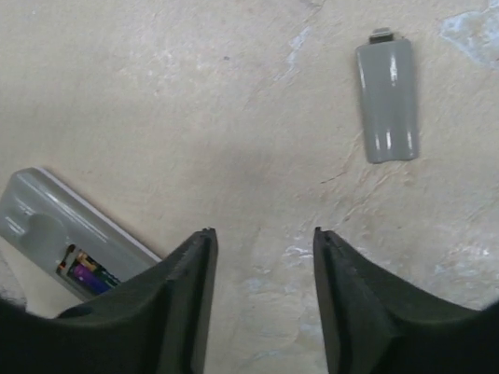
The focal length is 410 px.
Trimming the image from the top edge downward, which of the narrow grey cover strip at [387, 100] or the remote at [54, 217] stays visible longer?

the remote

Asked to hand over the left-hand one of the two as seen in the picture, which would you give, the narrow grey cover strip at [387, 100] or the remote at [54, 217]?

the remote

